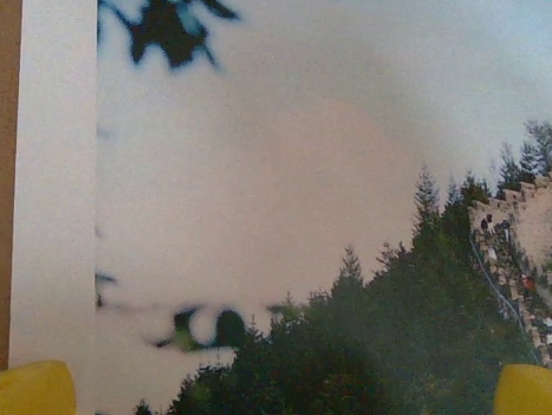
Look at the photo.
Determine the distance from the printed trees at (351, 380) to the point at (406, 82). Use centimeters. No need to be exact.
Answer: 9 centimeters or so.
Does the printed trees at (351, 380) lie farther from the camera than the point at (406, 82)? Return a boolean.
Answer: False
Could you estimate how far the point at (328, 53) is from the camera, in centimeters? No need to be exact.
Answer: It's roughly 13 centimeters from the lens.
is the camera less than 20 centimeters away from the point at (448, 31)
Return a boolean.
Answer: True
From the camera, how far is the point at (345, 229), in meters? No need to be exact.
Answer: Around 0.12 meters.
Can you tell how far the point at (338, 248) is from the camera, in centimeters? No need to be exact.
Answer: Looks like 12 centimeters.
